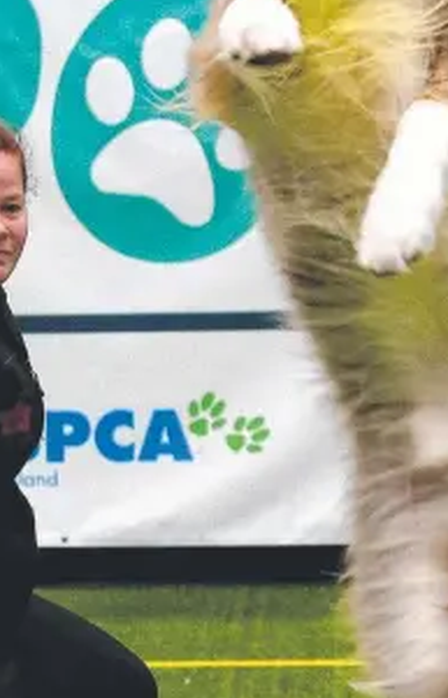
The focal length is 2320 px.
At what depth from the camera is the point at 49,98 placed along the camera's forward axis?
8.22 meters

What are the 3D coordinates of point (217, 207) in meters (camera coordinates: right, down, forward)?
(-0.02, -0.50, 8.20)

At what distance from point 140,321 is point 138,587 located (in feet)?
3.52

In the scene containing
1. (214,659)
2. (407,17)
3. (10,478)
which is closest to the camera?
(407,17)

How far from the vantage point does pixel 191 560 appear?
28.6 ft

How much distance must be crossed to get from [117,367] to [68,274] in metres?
0.37

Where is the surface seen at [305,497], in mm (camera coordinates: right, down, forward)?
(291, 532, 8290)

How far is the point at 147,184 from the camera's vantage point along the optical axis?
8.22 metres

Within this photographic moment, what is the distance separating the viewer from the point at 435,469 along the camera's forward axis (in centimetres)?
304

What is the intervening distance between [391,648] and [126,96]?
207 inches

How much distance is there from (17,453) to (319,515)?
4.63 metres

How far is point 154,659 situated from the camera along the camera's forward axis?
759 cm

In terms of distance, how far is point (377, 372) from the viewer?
3075 millimetres

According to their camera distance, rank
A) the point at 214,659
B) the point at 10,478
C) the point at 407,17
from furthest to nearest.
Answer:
the point at 214,659, the point at 10,478, the point at 407,17

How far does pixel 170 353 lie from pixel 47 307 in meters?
0.47

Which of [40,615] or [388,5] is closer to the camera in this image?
[388,5]

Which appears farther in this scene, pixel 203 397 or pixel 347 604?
pixel 203 397

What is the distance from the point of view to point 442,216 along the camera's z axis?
2.82m

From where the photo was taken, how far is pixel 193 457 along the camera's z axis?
8288 millimetres

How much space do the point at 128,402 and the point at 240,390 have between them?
15.8 inches

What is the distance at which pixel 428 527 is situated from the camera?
121 inches

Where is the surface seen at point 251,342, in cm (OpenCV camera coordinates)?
(10, -2, 824)

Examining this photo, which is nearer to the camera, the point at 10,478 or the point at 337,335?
the point at 337,335
